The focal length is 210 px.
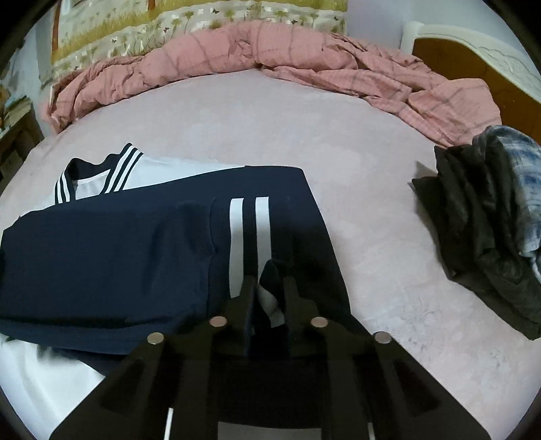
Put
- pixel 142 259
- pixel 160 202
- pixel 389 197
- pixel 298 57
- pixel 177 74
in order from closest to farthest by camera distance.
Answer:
1. pixel 142 259
2. pixel 160 202
3. pixel 389 197
4. pixel 298 57
5. pixel 177 74

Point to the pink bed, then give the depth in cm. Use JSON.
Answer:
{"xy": [338, 142], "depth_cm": 27.1}

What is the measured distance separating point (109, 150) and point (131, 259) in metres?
0.271

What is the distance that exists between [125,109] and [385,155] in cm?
63.6

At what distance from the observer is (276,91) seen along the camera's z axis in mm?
408

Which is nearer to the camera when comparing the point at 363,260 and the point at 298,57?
the point at 363,260

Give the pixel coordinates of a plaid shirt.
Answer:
[526,189]

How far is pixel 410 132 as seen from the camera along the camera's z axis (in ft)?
1.072

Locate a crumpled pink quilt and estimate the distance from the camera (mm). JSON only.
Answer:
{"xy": [271, 58], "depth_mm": 479}

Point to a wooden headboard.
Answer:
[473,64]

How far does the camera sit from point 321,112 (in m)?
0.334

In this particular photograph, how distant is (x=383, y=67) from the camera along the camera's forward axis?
364mm

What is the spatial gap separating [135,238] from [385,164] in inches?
12.00

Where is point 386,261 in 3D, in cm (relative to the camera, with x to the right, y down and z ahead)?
(10.2, 2.8, 16.0)

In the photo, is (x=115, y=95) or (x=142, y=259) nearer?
(x=142, y=259)

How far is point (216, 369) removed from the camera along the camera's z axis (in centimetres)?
5.1

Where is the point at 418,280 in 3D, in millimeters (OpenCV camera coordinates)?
(131, 46, 145)

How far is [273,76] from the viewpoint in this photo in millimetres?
501

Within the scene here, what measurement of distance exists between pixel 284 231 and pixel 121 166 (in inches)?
9.23

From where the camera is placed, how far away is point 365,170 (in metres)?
0.234

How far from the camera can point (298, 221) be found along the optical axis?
159mm
